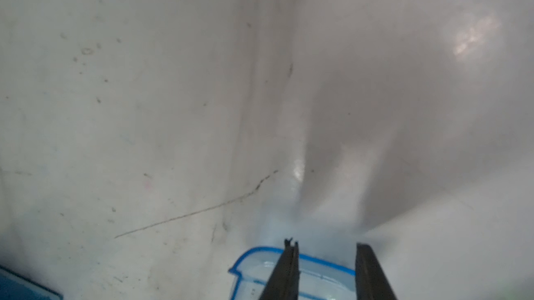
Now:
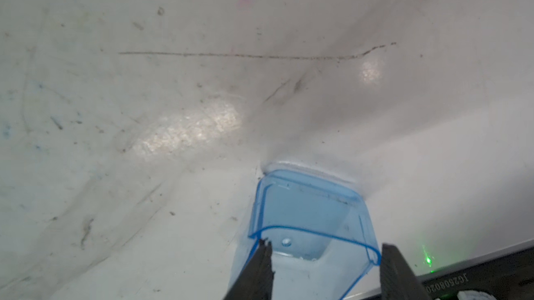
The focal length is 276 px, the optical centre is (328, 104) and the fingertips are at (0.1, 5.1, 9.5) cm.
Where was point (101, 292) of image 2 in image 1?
out of view
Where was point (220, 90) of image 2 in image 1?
[179, 243]
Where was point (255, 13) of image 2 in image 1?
[160, 191]
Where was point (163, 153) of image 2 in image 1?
[179, 287]
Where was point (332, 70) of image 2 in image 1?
[241, 209]
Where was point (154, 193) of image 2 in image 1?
out of view
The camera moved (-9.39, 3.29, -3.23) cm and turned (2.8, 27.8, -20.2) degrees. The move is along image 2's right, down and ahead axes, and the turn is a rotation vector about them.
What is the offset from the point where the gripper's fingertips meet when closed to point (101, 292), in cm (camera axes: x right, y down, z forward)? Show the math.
In image 1: out of view, so can't triangulate
Depth by eye ≈ 14.1 cm
Right of the camera ≈ -11.7 cm
Down from the camera ≈ 9.0 cm
Offset = (right, down, depth) − fingertips = (-11.7, 9.0, 14.1) − (0.1, 5.1, 9.5) = (-11.8, 3.9, 4.6) cm
Between the fingers? no
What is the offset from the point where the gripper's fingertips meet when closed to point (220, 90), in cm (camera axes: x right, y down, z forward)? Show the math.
In image 1: (179, 243)
Lens distortion: small
Corrected for the turn = (179, 243) rotated by (-2.8, -27.8, 20.2) degrees = (-184, 224)
Shift in x = -184 − 220 = -404 px
Pixels from centre = -184 − 328 = -512 px
Depth = (focal length × move right − pixels from centre × move ahead) ÷ shift = (276 × (-9.39) − (-512) × (-3.23)) ÷ (-404) = (-2591.64 − 1653.76) ÷ (-404) = -4245.4 ÷ (-404) = 10.5 cm
Right of the camera = (x − centre x) × depth ÷ focal length = (220 − 328) × 10.5 ÷ 276 = -4.1 cm
Down from the camera = (y − centre y) × depth ÷ focal length = (90 − 104) × 10.5 ÷ 276 = -0.5 cm
Offset = (right, down, depth) − fingertips = (-4.1, -0.5, 10.5) − (0.1, 5.1, 9.5) = (-4.2, -5.6, 1.0) cm
Between the fingers? no
